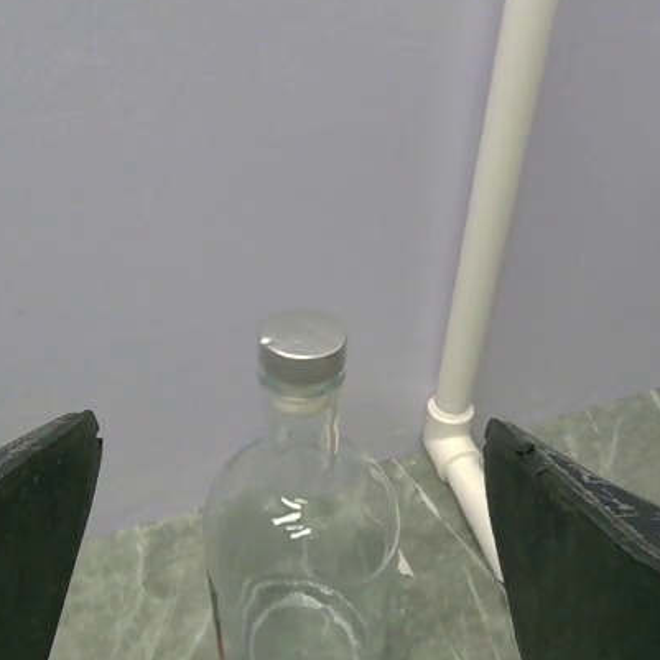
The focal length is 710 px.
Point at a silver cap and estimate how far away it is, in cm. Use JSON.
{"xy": [298, 333], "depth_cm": 26.4}
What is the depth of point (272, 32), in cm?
34.3
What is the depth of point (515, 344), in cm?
52.2
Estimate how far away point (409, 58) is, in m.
0.374
